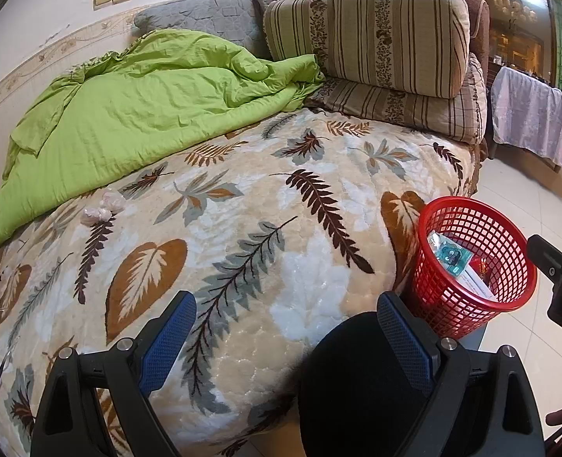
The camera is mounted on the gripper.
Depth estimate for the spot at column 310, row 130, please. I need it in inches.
22.0 in from the camera.
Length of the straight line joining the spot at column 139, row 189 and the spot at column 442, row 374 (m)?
0.555 m or so.
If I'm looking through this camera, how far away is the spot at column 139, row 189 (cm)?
The depth is 45.4 cm.
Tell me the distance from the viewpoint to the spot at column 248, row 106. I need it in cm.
Its depth is about 67.3 cm.
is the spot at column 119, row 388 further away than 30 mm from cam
yes
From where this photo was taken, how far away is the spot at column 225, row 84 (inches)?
Roughly 27.3 in.
